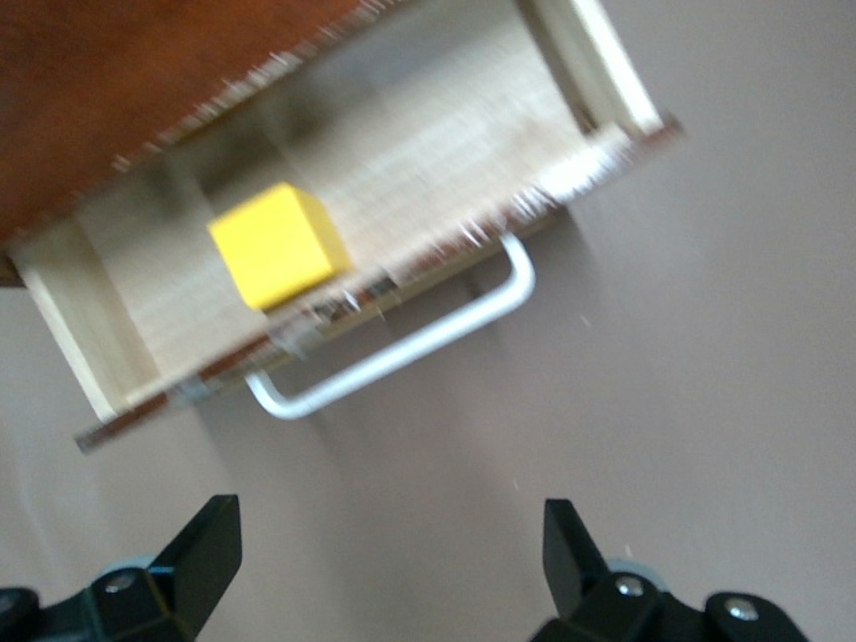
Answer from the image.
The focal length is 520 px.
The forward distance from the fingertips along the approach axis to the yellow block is 0.109 m.
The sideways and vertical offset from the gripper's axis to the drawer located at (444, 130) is 0.020 m right and 0.153 m up.
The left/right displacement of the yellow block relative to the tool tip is 0.066 m left.
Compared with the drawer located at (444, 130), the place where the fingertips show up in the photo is lower.
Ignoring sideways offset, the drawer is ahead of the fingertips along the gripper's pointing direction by 0.148 m.
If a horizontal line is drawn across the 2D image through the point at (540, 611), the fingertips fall above it.
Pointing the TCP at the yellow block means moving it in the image up.
